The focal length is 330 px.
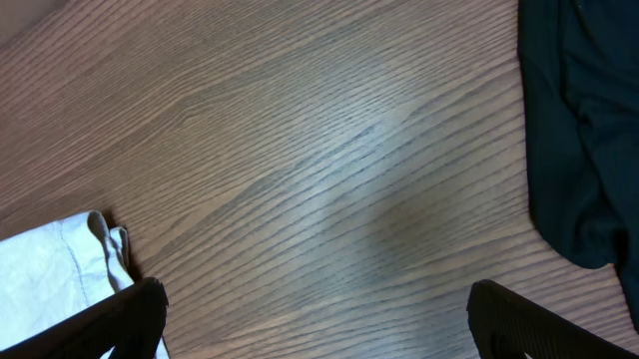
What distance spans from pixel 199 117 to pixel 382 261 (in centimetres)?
21.2

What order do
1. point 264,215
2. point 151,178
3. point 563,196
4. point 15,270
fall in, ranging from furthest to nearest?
1. point 15,270
2. point 151,178
3. point 264,215
4. point 563,196

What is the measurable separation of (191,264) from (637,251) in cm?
35.0

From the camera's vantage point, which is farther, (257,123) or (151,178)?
(151,178)

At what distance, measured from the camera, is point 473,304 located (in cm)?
9.3

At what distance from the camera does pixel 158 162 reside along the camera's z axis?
0.312 metres

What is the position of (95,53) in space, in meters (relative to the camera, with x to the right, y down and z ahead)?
(-0.225, -0.127, 0.326)

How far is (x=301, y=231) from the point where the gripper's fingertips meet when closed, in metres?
0.192

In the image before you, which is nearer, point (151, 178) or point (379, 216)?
point (379, 216)

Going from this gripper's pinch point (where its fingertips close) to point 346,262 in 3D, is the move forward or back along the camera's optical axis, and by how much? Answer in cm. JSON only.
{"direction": "forward", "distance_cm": 18.3}

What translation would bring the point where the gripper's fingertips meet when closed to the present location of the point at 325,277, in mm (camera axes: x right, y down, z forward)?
(8, 52, 187)

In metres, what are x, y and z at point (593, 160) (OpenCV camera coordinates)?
(0.195, -0.013, 0.226)

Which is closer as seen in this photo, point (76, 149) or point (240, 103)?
point (240, 103)

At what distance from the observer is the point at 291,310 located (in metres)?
0.288

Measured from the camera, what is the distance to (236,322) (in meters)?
0.298

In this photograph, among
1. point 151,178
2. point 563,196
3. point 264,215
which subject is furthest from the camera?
point 151,178

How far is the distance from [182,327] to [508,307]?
312 mm

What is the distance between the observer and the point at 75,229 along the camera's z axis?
317mm

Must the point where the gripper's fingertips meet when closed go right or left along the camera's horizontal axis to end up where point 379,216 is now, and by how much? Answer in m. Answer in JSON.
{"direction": "right", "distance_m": 0.053}

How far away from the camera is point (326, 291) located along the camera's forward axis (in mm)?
282

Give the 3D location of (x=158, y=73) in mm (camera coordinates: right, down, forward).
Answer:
(-154, -102, 312)

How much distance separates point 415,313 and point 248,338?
15.2 cm

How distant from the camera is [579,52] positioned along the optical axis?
22.7 centimetres

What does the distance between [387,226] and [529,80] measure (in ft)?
0.513

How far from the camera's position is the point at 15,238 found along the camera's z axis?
1.110 ft

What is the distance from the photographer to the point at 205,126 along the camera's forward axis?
30.3 cm

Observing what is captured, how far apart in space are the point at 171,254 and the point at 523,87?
0.339 meters
